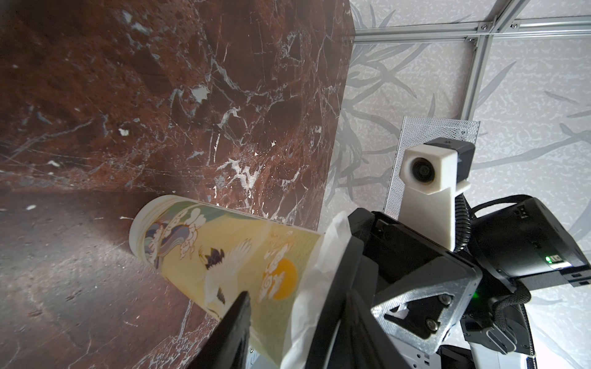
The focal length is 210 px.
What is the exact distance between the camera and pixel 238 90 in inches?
9.90

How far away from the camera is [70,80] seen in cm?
12.4

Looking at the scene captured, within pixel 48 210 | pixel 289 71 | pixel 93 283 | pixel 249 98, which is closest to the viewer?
pixel 48 210

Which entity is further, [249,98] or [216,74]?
[249,98]

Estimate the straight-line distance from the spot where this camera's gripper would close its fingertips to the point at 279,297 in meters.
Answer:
0.013

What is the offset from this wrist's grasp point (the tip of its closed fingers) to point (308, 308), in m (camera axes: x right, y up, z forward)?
(0.007, -0.003, 0.000)

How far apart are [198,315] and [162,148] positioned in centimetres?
20.6

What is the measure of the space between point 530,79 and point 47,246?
0.967 m

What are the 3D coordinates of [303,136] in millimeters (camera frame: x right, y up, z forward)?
(22, 99, 463)

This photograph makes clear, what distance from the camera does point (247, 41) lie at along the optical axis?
248 mm

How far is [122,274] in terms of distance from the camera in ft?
0.566

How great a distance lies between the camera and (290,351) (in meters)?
0.092

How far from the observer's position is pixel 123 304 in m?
0.178

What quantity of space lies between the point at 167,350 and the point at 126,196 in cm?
18.0

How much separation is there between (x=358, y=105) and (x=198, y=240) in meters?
0.746

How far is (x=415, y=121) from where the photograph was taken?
22.84 inches

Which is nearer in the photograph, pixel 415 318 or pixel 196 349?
pixel 415 318

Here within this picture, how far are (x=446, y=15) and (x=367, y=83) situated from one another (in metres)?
0.255

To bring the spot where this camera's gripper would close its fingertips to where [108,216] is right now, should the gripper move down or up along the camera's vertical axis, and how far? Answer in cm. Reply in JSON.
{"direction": "up", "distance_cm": 2.7}

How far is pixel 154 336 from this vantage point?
8.40 inches

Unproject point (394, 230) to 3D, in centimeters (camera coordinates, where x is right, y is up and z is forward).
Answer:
(9.4, -4.1, 19.1)

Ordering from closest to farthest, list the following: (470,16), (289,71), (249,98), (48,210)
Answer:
(48,210) → (249,98) → (289,71) → (470,16)

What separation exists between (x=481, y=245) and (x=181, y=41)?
0.322 metres

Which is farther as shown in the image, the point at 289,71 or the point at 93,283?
the point at 289,71

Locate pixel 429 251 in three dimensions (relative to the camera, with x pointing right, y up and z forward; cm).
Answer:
(11.0, -5.1, 16.6)

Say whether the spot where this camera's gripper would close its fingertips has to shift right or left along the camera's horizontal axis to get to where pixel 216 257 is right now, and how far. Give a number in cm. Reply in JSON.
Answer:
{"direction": "left", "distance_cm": 4.9}

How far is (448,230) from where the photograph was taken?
0.171 meters
